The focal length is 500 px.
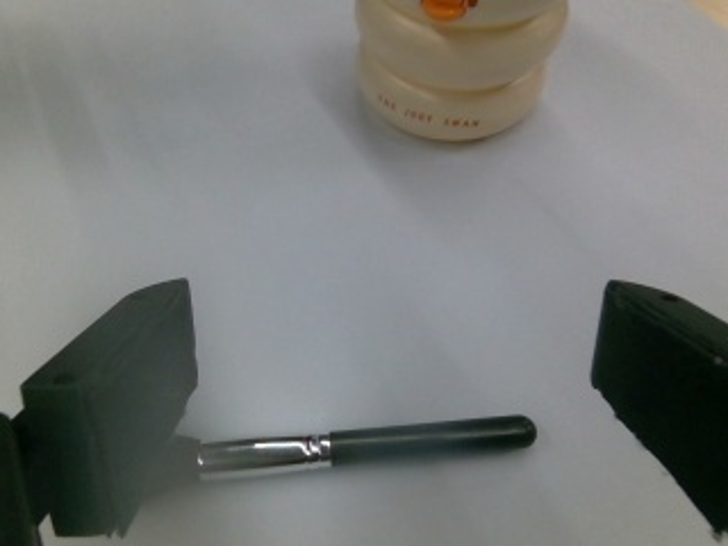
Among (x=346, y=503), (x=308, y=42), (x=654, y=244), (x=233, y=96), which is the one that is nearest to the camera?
(x=346, y=503)

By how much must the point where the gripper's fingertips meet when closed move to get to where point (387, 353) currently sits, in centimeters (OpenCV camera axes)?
(0.4, 2.6, 8.8)

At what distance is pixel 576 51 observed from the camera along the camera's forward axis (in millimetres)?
305

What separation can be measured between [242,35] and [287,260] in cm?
18.2

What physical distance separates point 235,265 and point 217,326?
0.03 meters

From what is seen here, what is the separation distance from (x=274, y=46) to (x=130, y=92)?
9.2 centimetres

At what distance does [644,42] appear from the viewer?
31.0 cm

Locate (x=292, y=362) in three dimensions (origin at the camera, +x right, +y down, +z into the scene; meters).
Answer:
(-0.029, 0.036, 0.199)

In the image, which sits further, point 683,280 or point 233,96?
point 233,96

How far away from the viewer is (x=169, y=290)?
89 millimetres

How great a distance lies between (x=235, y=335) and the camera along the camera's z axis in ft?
0.68

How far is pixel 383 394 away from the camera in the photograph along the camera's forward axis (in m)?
0.19

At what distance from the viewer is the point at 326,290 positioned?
217 mm

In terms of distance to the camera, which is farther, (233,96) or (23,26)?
(23,26)

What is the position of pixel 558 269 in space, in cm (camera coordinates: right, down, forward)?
(8.6, -0.2, 22.2)

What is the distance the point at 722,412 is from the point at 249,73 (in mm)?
293

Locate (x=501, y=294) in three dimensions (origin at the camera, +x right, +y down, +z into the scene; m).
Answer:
(0.059, 0.009, 0.216)

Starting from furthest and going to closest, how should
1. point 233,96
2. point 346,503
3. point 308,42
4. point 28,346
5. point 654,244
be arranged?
point 308,42, point 233,96, point 654,244, point 28,346, point 346,503

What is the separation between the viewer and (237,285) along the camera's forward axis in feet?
0.72

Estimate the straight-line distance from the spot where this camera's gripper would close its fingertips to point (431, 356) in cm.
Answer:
9.5

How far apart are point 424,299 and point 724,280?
0.13m

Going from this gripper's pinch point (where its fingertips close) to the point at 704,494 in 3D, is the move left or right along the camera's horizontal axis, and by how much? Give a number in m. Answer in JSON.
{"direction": "right", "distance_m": 0.044}

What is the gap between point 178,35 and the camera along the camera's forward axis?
320 mm

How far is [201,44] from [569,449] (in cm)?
30.9

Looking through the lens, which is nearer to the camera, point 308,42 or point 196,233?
point 196,233

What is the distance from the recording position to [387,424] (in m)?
0.19

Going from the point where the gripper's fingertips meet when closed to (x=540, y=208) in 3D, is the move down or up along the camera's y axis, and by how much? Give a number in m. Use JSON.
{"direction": "up", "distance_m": 0.038}
